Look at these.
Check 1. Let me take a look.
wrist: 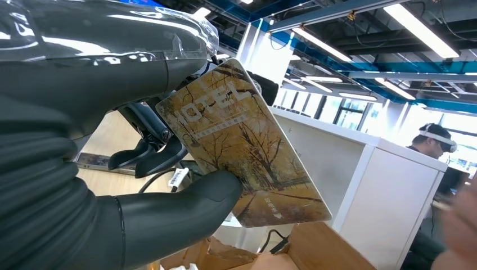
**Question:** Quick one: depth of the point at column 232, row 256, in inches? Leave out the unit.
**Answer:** 9.4

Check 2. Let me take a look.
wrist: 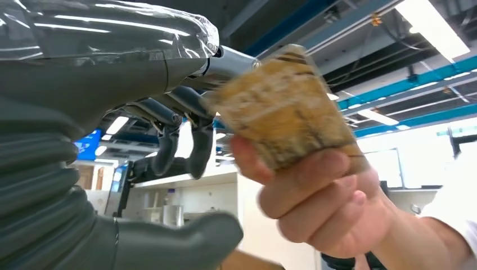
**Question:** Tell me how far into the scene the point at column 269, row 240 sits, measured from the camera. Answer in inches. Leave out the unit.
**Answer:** 16.8

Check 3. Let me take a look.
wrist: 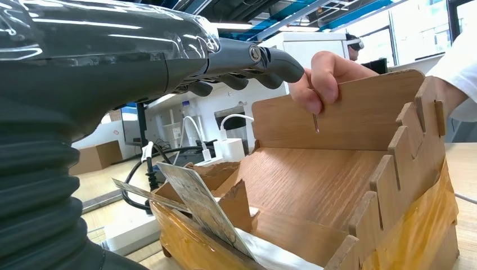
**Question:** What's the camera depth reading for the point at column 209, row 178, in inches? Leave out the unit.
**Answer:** 10.2

